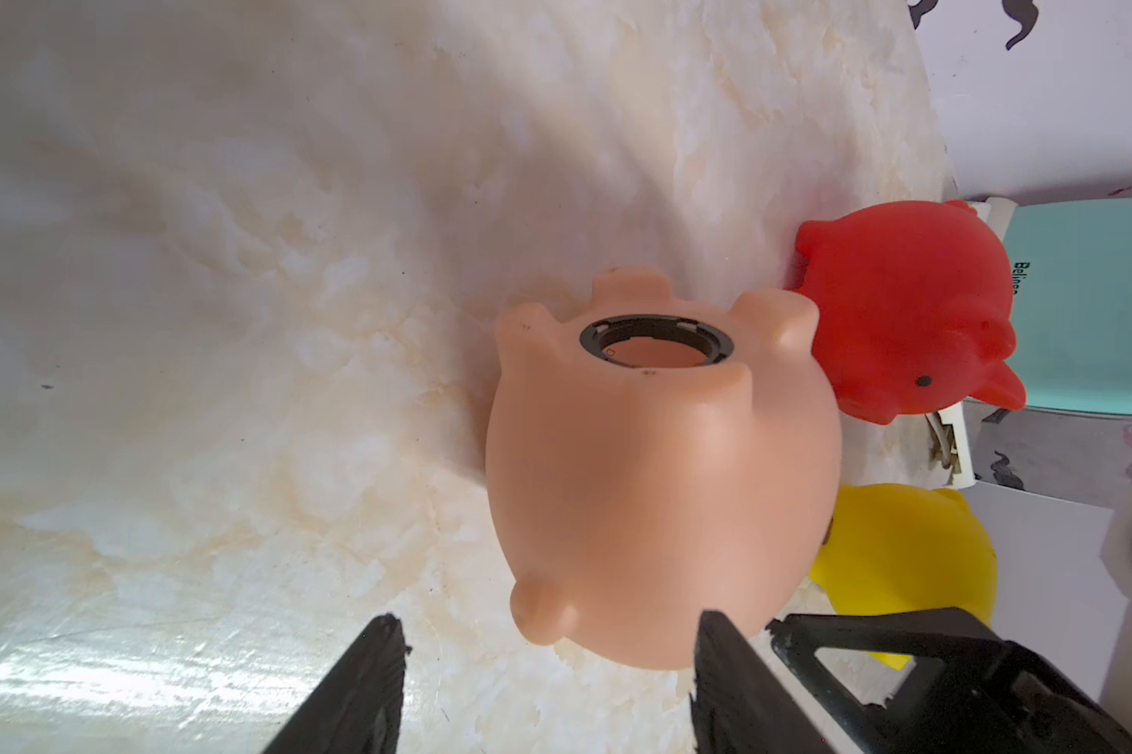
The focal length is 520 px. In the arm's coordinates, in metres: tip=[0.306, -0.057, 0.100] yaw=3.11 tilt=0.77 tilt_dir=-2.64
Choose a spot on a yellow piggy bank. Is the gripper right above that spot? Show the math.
Yellow piggy bank: at (909, 550)
Where the gripper would land: (364, 501)
Offset right in the picture ≈ 0.341 m
Offset up in the picture ≈ -0.099 m
Picture right, in the arm's axes = (cos(yaw), sin(yaw)) = (cos(3.11), sin(3.11)) = (-1.000, 0.032)
Picture up, in the arm's axes = (-sin(yaw), cos(yaw)) = (-0.032, -1.000)
Move = offset right × picture right + offset up × picture up = 0.341 × (-1.000, 0.032) + (-0.099) × (-0.032, -1.000) = (-0.338, 0.110) m
Target = tip + move = (0.306, -0.057) + (-0.338, 0.110) = (-0.032, 0.053) m
Distance to move = √((-0.338)² + 0.110²) = 0.355 m
Lined up (within 0.02 m)? 0.355 ≥ 0.02, so no
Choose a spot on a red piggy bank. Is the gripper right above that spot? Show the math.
Red piggy bank: at (909, 312)
Where the gripper would land: (364, 501)
Offset right in the picture ≈ 0.249 m
Offset up in the picture ≈ 0.052 m
Picture right, in the arm's axes = (cos(yaw), sin(yaw)) = (cos(3.11), sin(3.11)) = (-1.000, 0.032)
Picture up, in the arm's axes = (-sin(yaw), cos(yaw)) = (-0.032, -1.000)
Move = offset right × picture right + offset up × picture up = 0.249 × (-1.000, 0.032) + 0.052 × (-0.032, -1.000) = (-0.251, -0.044) m
Target = tip + move = (0.306, -0.057) + (-0.251, -0.044) = (0.055, -0.101) m
Distance to move = √((-0.251)² + (-0.044)²) = 0.255 m
Lined up (within 0.02 m)? 0.255 ≥ 0.02, so no
